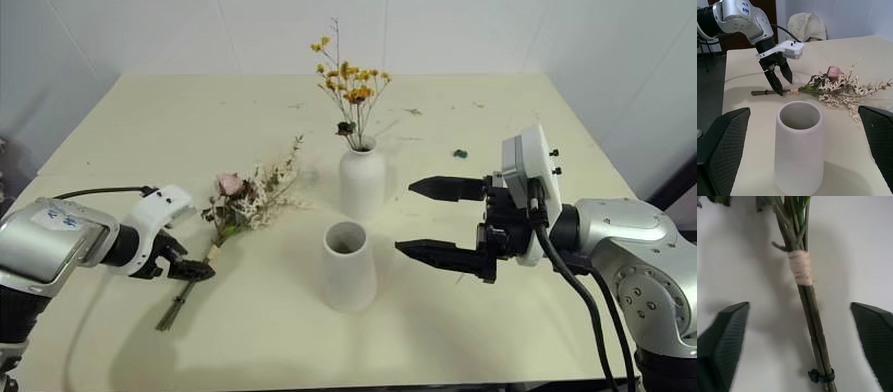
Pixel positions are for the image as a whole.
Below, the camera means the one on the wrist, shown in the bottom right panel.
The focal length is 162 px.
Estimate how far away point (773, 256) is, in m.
0.12
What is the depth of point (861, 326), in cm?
9.1
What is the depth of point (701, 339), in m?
0.06
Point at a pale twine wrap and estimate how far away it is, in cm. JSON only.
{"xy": [800, 267], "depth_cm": 10.6}
